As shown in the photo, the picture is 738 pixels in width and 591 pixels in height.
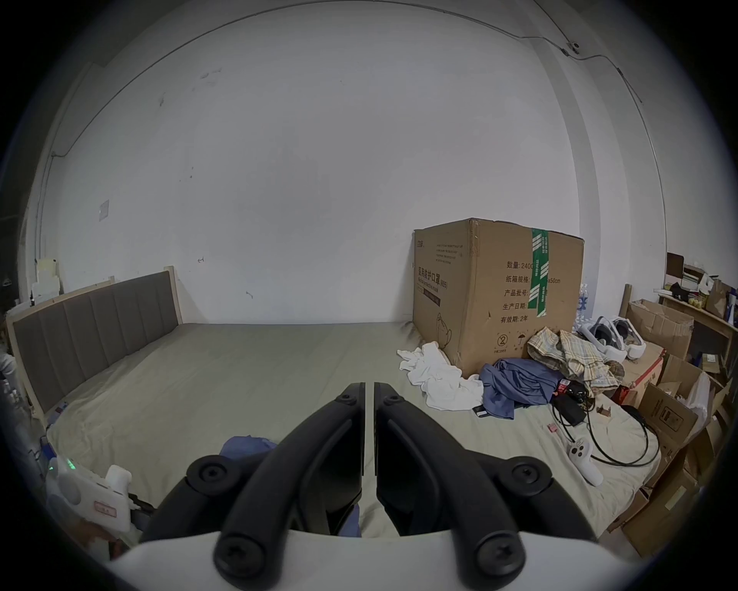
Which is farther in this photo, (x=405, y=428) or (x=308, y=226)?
(x=308, y=226)

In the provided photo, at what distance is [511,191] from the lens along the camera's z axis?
1.05 m

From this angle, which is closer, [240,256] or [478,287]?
[478,287]

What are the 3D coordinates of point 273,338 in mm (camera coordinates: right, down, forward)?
(-448, 196, 955)

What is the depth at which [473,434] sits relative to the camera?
0.40 m

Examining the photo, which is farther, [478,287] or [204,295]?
[204,295]

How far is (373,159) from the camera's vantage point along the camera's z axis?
1.00 meters

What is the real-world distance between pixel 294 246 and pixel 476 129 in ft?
4.21

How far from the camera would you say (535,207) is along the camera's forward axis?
42.55 inches

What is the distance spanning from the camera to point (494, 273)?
54.1 centimetres

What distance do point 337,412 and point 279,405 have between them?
55.2 centimetres

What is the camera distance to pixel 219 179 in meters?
0.96

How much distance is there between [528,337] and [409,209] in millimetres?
825

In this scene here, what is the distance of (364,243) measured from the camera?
1109 millimetres

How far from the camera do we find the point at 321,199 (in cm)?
104.2

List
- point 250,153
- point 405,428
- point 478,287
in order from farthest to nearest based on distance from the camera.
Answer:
point 250,153
point 478,287
point 405,428

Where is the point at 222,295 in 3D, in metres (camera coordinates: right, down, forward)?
(-0.873, -0.004, 1.118)

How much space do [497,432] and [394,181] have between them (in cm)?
113.3

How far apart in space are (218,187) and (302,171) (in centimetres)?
52.6

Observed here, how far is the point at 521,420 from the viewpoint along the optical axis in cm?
41.3

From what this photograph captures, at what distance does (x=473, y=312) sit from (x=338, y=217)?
2.660 feet

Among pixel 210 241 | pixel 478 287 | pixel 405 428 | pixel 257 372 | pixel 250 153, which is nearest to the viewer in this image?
pixel 405 428

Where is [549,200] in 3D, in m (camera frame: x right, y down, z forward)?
(1.241, -0.659, 1.065)
